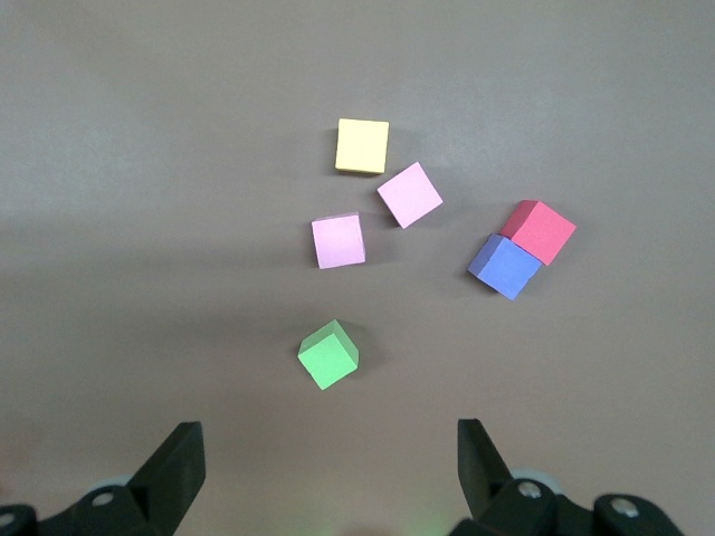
[request] Does the end effector need a leftward or rightward shift to align with the yellow block at x=361, y=139?
[reply] right
[request] How far past the fingertips, in the pointing direction, is the yellow block at x=361, y=139? Round it. Say it as you would aloud.
[reply] thirty-nine centimetres
[request] What's the hand-relative offset to the pink block at x=408, y=194? Round it. Say it as you would aloud.
[reply] seven centimetres right, eleven centimetres up and thirty-nine centimetres forward
[request] Is the green block at x=329, y=352 still farther away than 20 centimetres along the line the tool tip is pointing?
[reply] yes
[request] If I wanted my jaws lined up with the green block at x=329, y=352, how far would I slide sideways? Round it. Say it as you would aloud.
[reply] three centimetres left
[request] To get the pale purple block at x=336, y=233 straight ahead of the gripper, up or down in its camera view?
[reply] up
